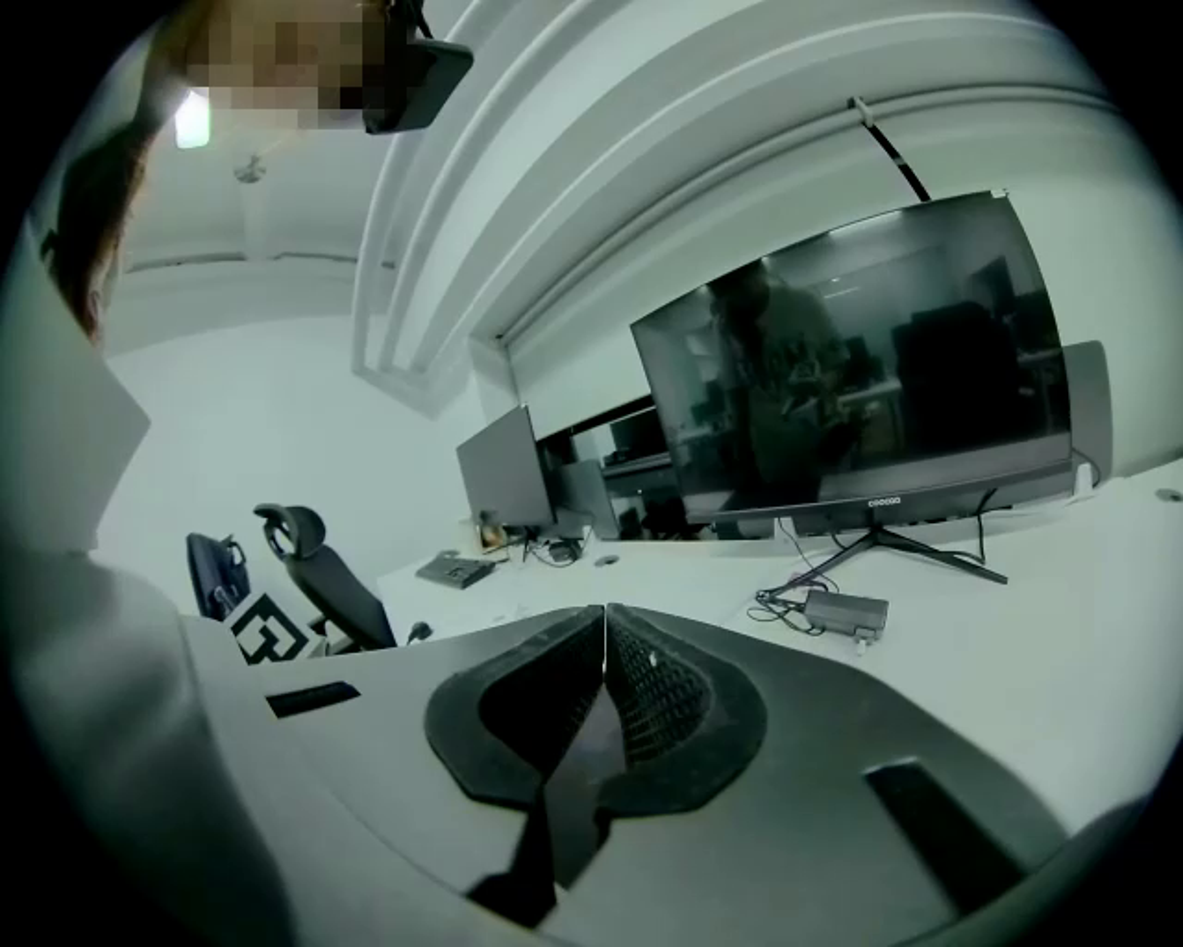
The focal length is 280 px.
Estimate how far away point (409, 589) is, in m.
0.789
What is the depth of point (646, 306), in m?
0.828
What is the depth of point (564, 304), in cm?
103.5
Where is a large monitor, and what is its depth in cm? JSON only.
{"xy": [500, 461], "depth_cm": 88.7}
